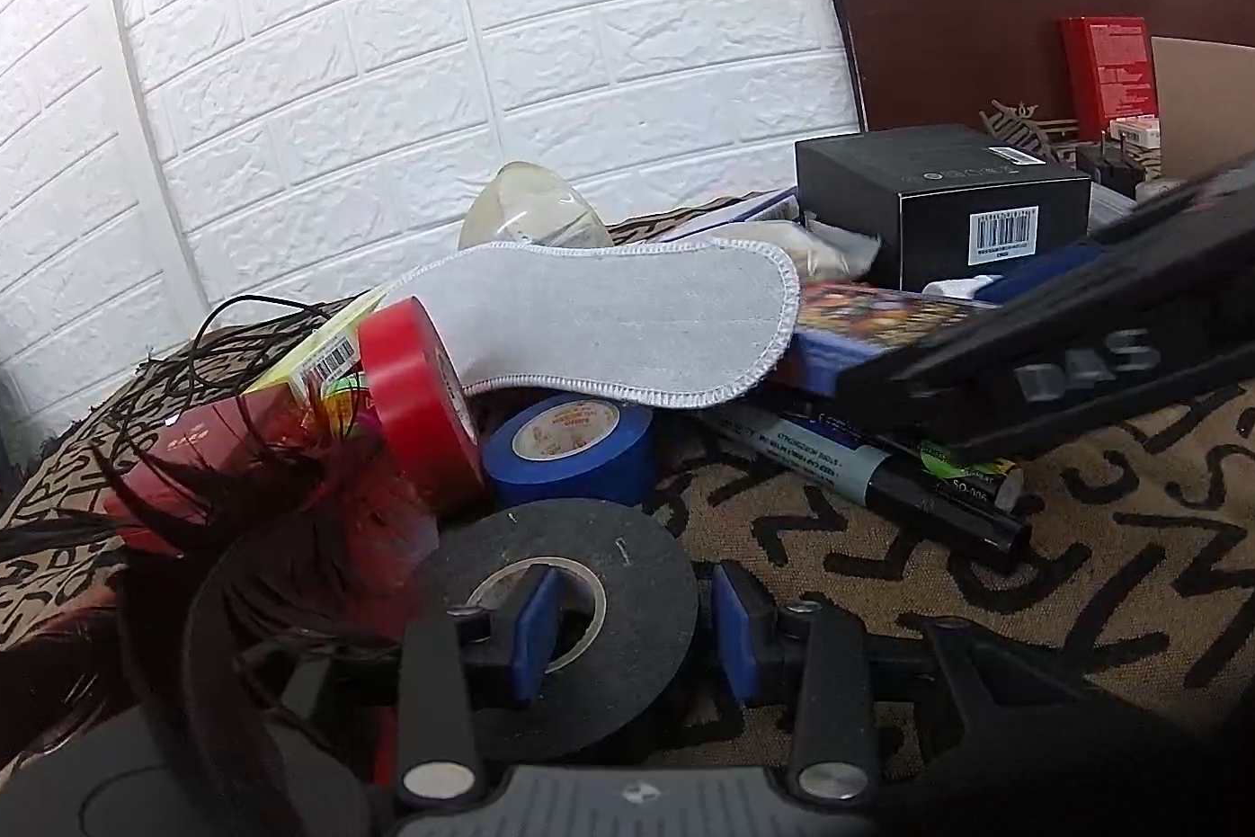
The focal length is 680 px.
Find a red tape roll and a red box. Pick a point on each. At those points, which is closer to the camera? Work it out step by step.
Red tape roll: at (412, 382), depth ≈ 18.0 cm
Red box: at (1111, 57), depth ≈ 47.1 cm
Compare the depths: 18.0 < 47.1
Closer to the camera: red tape roll
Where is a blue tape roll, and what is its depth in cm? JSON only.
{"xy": [572, 447], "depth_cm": 20.0}
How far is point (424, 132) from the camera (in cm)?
50.8
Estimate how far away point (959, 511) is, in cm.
14.6
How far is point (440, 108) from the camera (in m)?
0.500
